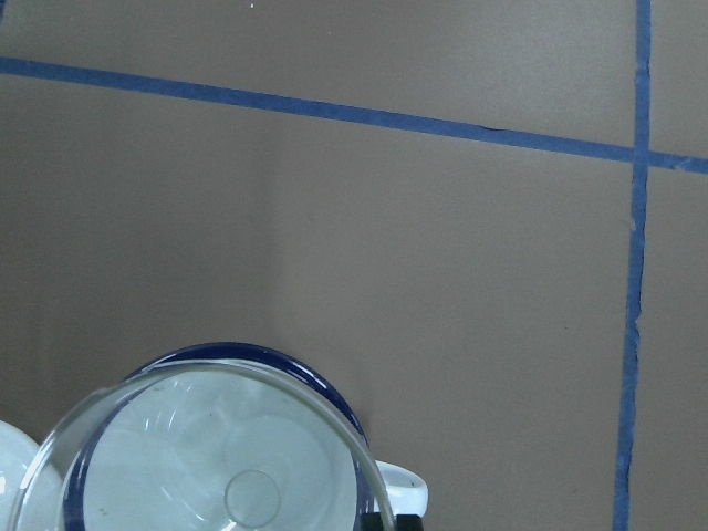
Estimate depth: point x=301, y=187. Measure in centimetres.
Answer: about 35.1 centimetres
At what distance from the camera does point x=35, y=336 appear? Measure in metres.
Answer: about 0.322 metres
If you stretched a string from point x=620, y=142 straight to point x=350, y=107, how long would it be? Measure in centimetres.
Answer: about 19.5 centimetres
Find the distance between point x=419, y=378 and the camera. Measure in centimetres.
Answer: about 34.0 centimetres
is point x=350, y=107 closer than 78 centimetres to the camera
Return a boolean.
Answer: true
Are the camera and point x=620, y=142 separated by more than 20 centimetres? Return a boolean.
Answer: true
